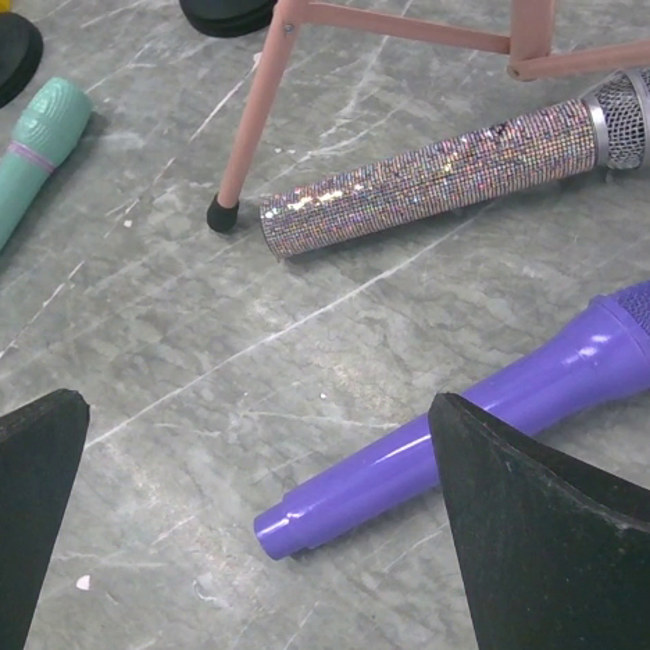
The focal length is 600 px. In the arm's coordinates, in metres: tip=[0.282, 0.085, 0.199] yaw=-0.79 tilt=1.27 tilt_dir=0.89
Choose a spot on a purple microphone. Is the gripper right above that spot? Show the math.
Purple microphone: pixel (631, 340)
Where the gripper would land: (376, 487)
Offset right in the picture ≈ 0.119 m
Offset up in the picture ≈ 0.055 m
Picture right, in the arm's axes = (cos(yaw), sin(yaw)) = (cos(-0.79), sin(-0.79)) = (0.704, -0.710)
Picture up, in the arm's axes = (-sin(yaw), cos(yaw)) = (0.710, 0.704)
Move = offset right × picture right + offset up × picture up = 0.119 × (0.704, -0.710) + 0.055 × (0.710, 0.704) = (0.123, -0.046) m
New position = tip + move = (0.282, 0.085) + (0.123, -0.046) = (0.405, 0.039) m
Length of the move = √(0.123² + (-0.046)²) = 0.131 m
Lined up (within 0.02 m)? 0.131 ≥ 0.02, so no
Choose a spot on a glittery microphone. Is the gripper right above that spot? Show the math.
Glittery microphone: pixel (606, 128)
Where the gripper would land: (376, 487)
Offset right in the picture ≈ 0.130 m
Offset up in the picture ≈ 0.170 m
Picture right, in the arm's axes = (cos(yaw), sin(yaw)) = (cos(-0.79), sin(-0.79)) = (0.704, -0.710)
Picture up, in the arm's axes = (-sin(yaw), cos(yaw)) = (0.710, 0.704)
Move = offset right × picture right + offset up × picture up = 0.130 × (0.704, -0.710) + 0.170 × (0.710, 0.704) = (0.212, 0.027) m
New position = tip + move = (0.282, 0.085) + (0.212, 0.027) = (0.494, 0.112) m
Length of the move = √(0.212² + 0.027²) = 0.214 m
Lined up (within 0.02 m)? 0.214 ≥ 0.02, so no
